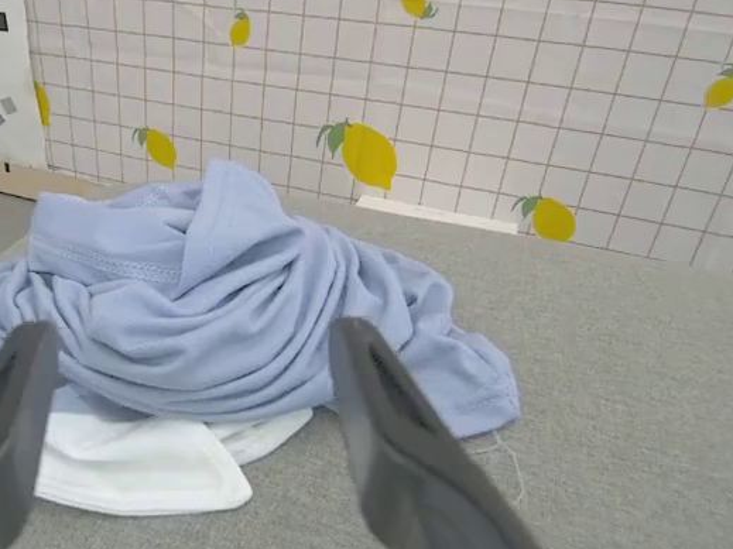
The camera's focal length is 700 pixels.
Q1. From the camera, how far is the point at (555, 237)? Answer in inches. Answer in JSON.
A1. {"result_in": 41.2}

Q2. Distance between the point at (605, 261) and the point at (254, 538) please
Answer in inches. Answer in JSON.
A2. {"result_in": 12.9}

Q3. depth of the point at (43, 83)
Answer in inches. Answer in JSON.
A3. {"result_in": 42.6}

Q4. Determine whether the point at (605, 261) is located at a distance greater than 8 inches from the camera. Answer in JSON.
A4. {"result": true}

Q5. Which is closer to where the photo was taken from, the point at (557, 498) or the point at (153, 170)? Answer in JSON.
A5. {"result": "point at (557, 498)"}

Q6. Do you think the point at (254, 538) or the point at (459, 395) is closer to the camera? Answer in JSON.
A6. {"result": "point at (254, 538)"}

